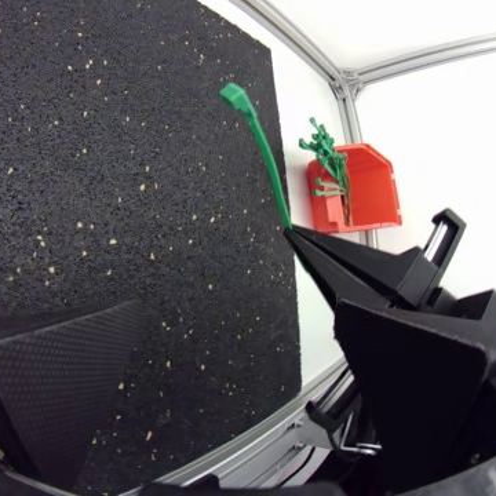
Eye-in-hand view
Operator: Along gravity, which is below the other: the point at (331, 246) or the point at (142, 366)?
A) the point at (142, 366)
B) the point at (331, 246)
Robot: A
